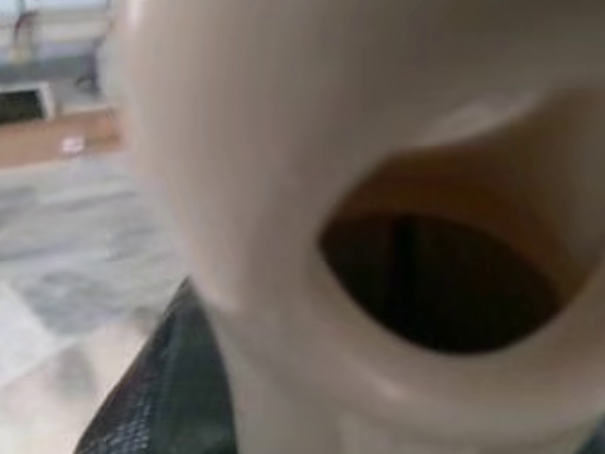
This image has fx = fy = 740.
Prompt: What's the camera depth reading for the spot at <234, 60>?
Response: 5.5 centimetres from the camera.

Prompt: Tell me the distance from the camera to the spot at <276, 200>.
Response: Somewhere near 5.8 centimetres.

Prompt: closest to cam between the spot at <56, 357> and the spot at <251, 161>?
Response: The spot at <251, 161> is in front.

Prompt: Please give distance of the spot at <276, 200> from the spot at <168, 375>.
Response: My estimate is 2.0 centimetres.

